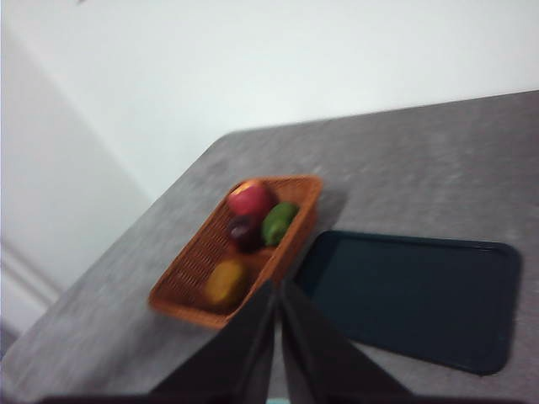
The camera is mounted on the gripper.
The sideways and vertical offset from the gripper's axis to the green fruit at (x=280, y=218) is 0.6 centimetres right and 16.0 centimetres down.
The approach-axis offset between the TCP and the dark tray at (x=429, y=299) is 25.9 centimetres.
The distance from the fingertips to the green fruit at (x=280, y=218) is 45.0 centimetres.
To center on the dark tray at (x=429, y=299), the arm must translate right.
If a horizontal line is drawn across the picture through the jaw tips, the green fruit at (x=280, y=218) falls above it.
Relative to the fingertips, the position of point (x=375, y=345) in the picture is lower.
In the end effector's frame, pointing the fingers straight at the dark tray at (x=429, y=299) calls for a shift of 17.4 centimetres right and 18.9 centimetres down.
